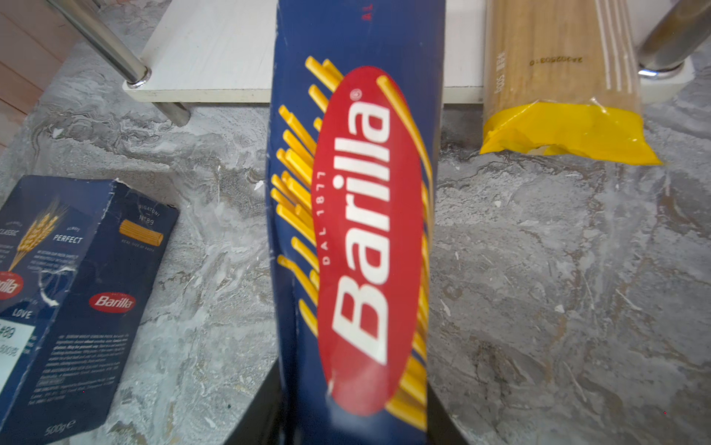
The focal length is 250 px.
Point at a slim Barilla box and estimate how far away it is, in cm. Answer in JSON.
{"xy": [354, 116], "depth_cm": 8.4}
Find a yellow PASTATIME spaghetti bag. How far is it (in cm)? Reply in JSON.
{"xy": [561, 81], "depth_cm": 14.8}
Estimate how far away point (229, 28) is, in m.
0.29
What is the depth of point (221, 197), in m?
0.29
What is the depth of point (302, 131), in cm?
8.8
